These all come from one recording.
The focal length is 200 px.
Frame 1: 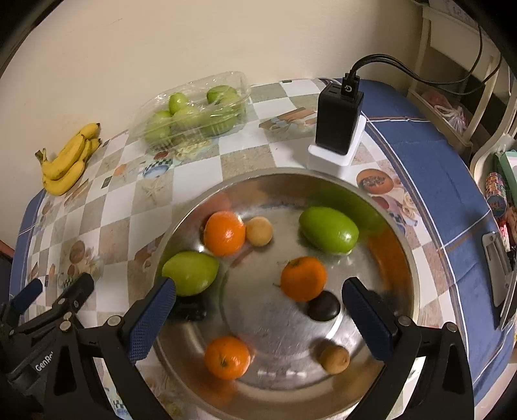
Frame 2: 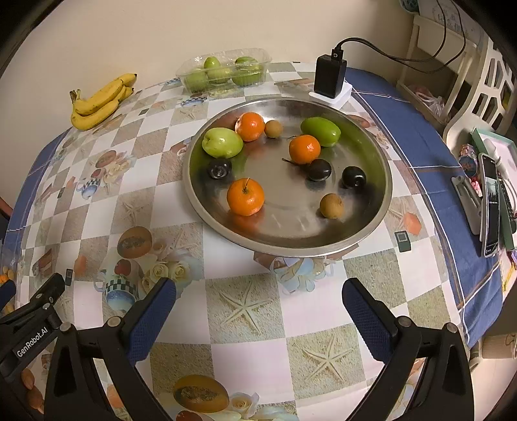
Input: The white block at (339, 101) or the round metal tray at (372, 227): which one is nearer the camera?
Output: The round metal tray.
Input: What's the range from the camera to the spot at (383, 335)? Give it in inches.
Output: 2.3 inches.
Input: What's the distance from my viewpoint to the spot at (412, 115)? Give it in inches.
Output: 11.7 inches.
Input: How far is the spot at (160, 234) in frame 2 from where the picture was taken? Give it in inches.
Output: 7.8 inches.
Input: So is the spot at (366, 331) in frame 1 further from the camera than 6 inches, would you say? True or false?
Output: False.
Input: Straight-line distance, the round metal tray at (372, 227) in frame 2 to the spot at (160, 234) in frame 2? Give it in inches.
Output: 8.4 inches.
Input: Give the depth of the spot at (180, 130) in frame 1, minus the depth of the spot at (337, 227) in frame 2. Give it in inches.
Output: 2.0 inches.
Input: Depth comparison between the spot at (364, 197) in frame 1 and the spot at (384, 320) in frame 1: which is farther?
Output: The spot at (364, 197) in frame 1.
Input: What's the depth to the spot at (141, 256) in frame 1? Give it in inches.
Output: 7.8 inches.
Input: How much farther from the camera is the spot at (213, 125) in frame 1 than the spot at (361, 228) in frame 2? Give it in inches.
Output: 3.3 inches.
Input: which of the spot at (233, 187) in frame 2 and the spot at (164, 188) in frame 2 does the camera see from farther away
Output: The spot at (164, 188) in frame 2.
